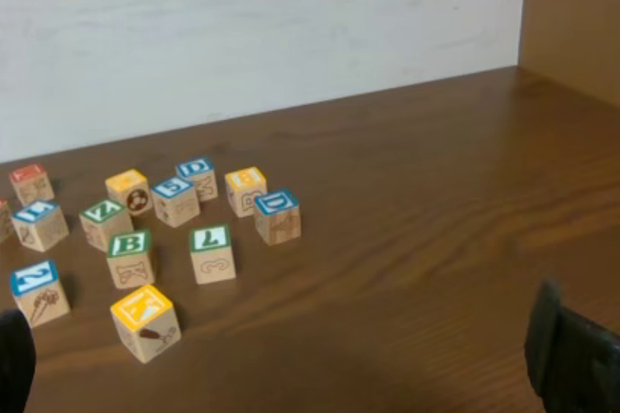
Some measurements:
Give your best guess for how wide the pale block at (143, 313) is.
4.0 cm
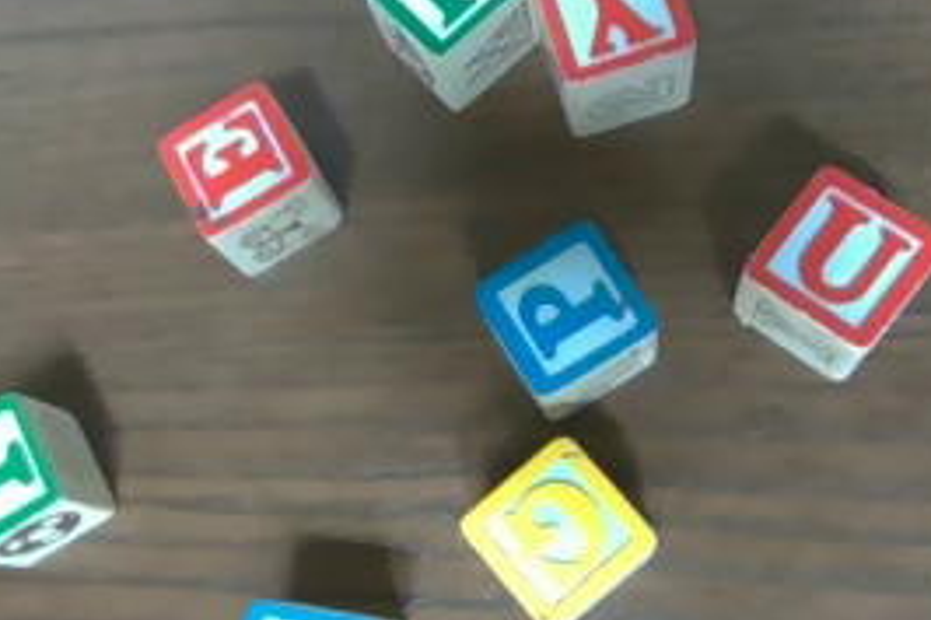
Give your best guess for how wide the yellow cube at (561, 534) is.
2.9 cm
